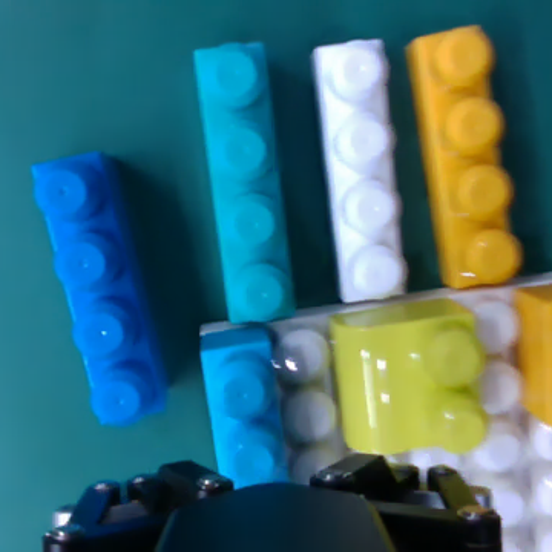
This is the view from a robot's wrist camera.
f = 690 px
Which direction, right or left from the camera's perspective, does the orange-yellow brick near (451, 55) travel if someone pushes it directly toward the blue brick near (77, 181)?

left

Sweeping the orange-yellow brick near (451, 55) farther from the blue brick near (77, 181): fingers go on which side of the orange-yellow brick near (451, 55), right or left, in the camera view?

left

